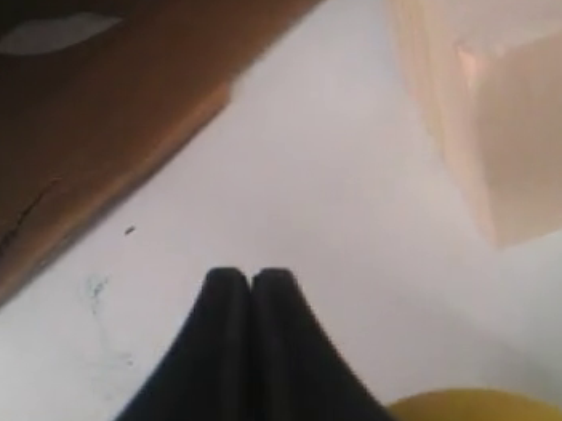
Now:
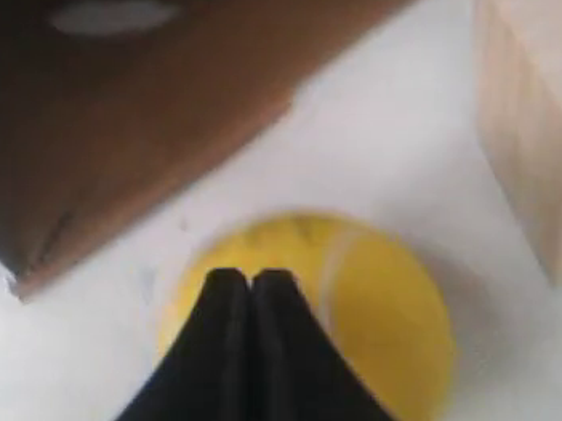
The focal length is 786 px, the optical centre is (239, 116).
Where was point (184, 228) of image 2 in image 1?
[128, 230]
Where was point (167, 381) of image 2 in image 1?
on the gripper
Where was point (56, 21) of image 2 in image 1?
[0, 51]
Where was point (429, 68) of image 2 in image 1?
[362, 39]
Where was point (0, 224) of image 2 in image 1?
out of view
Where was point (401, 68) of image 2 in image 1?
[334, 43]
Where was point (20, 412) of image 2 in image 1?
out of view
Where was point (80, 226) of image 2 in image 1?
[24, 243]
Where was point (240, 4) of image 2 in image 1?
[176, 6]
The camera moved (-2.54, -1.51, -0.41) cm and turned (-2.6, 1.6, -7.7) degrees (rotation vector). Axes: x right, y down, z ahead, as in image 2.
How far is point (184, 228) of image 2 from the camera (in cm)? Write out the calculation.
In image 1: (128, 230)
Lens distortion: small
With the camera's turn undone = (128, 230) rotated by (2.6, -1.6, 7.7) degrees = (94, 177)
Disparity in x = 94 - 184 = -90 px
Pixels from centre = 94 - 239 = -145 px
Depth = (focal length * move right - pixels from centre * move ahead) / disparity = (786 * (-2.54) - (-145) * (-0.41)) / (-90) = (-1996.44 - 59.45) / (-90) = -2055.89 / (-90) = 22.8 cm
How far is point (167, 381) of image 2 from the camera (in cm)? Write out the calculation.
In image 1: it moves with the camera, so can't triangulate
Depth by eye ~ 8.4 cm
